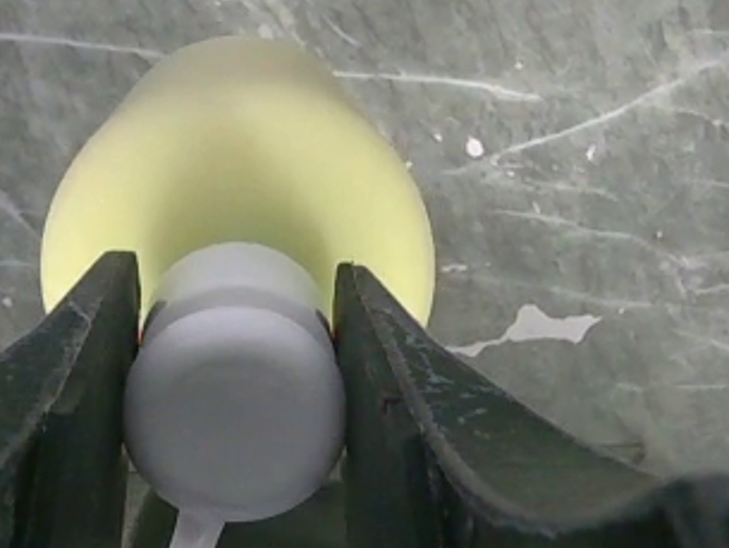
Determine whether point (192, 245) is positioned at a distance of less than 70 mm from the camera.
no

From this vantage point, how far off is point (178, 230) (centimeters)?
16 cm

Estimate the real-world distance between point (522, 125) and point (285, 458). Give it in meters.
0.29 m

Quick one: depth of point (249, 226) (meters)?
0.16 m

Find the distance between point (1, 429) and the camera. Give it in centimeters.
8 cm

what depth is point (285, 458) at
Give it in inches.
5 in

